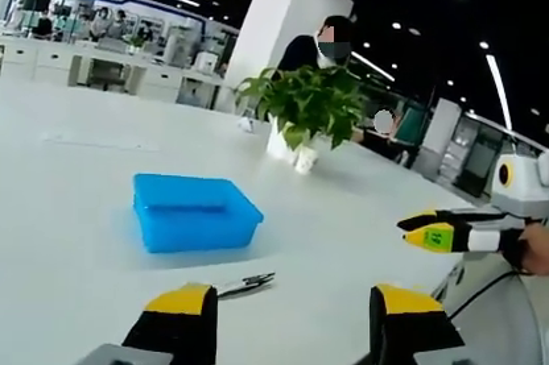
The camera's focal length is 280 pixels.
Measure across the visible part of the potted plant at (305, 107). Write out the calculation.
Actual span ~ 29.2 cm
Edge pixels: (273, 126), (356, 79)
Span in pixels = sqrt((356 - 273)**2 + (126 - 79)**2) = 95 px
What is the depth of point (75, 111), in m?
0.62
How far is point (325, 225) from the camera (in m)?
0.56
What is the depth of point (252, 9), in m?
3.61
